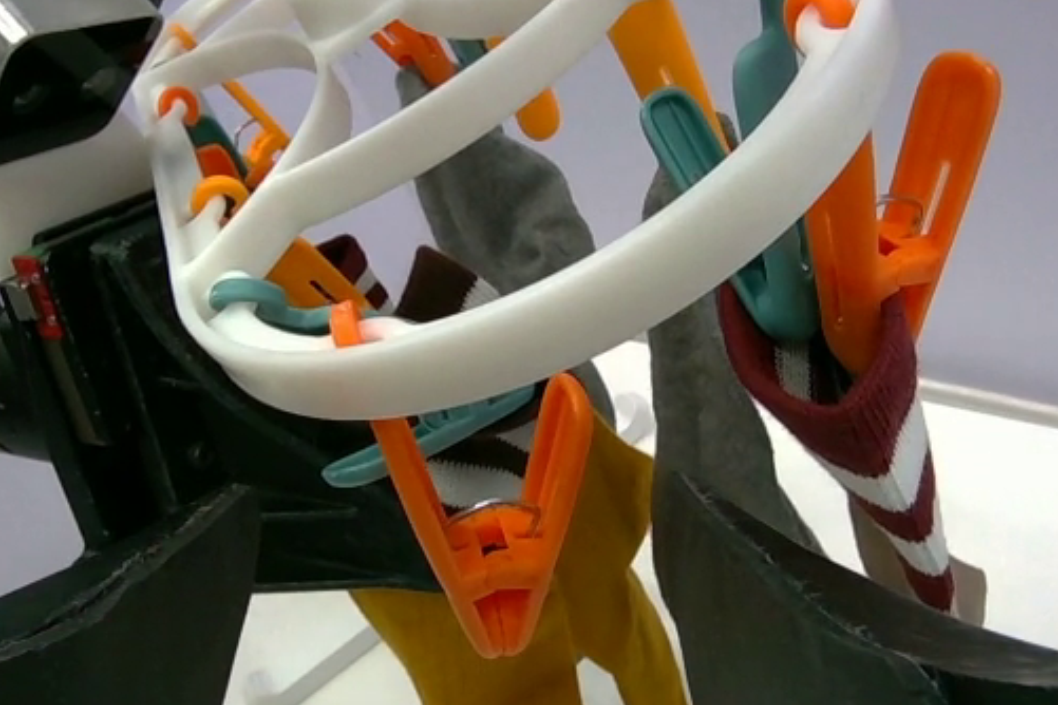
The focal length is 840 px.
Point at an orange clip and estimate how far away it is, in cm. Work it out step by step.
Location: (866, 258)
Edges: (834, 352), (944, 53)
Size in pixels = sqrt((944 - 834)^2 + (352 - 53)^2) = 319 px
Physical size ≈ 5.1 cm
Depth = focal length * physical size / size in pixels = 840 * 5.1 / 319 = 13.4 cm
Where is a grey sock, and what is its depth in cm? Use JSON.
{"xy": [499, 207], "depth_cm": 26.0}
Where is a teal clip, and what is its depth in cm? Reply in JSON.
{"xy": [438, 429], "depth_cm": 18.4}
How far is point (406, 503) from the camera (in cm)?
14.3
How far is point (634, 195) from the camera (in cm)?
67.5
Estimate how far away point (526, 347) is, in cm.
10.0
